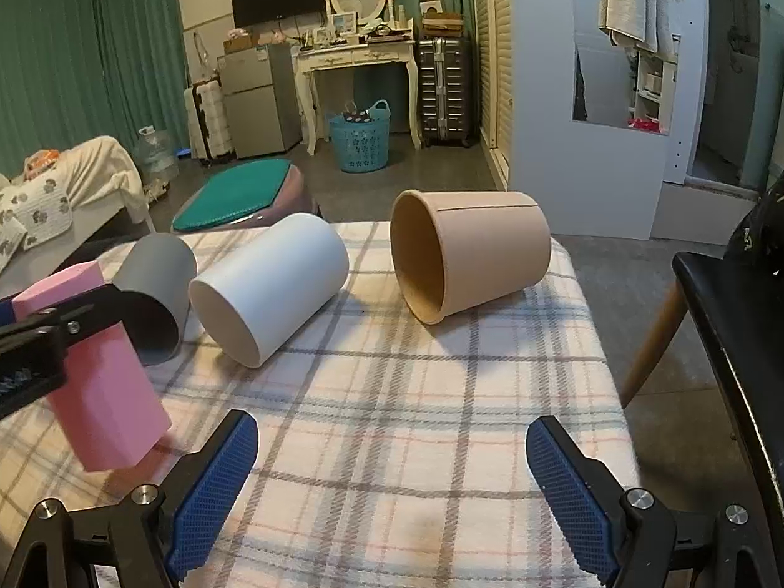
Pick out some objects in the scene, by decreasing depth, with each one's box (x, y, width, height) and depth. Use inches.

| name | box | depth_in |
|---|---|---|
| gray mini fridge | [218, 44, 84, 115] | 84.7 |
| gray mini fridge | [418, 37, 56, 108] | 80.1 |
| blue plastic basket | [329, 100, 62, 73] | 74.7 |
| green cushioned stool | [172, 159, 144, 74] | 24.7 |
| gray cylindrical container | [112, 233, 85, 133] | 9.4 |
| white cylindrical container | [189, 213, 160, 155] | 8.4 |

